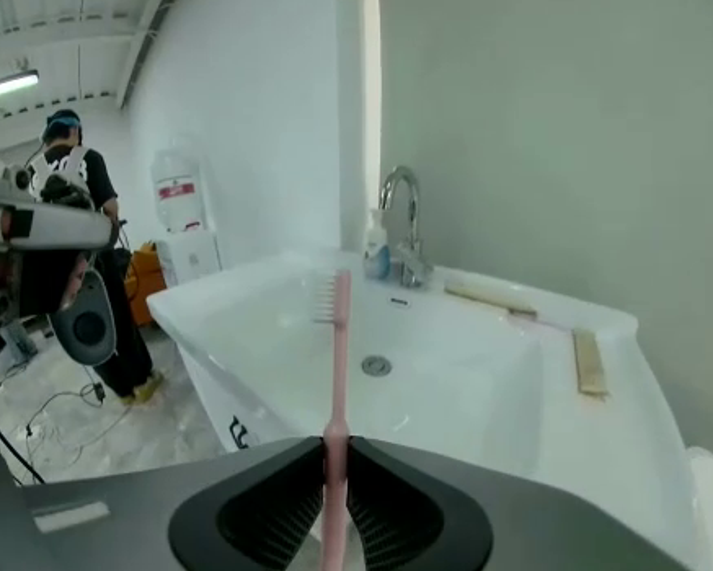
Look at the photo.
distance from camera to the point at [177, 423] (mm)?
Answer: That's 939 millimeters.
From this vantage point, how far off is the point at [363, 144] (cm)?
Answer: It's 72.4 centimeters away.
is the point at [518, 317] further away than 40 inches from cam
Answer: nope
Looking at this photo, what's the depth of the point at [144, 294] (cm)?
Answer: Looks like 159.2 centimeters.
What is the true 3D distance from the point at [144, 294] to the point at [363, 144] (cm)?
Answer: My estimate is 197.1 centimeters.
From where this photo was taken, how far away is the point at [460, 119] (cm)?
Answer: Depth: 58.9 centimeters.
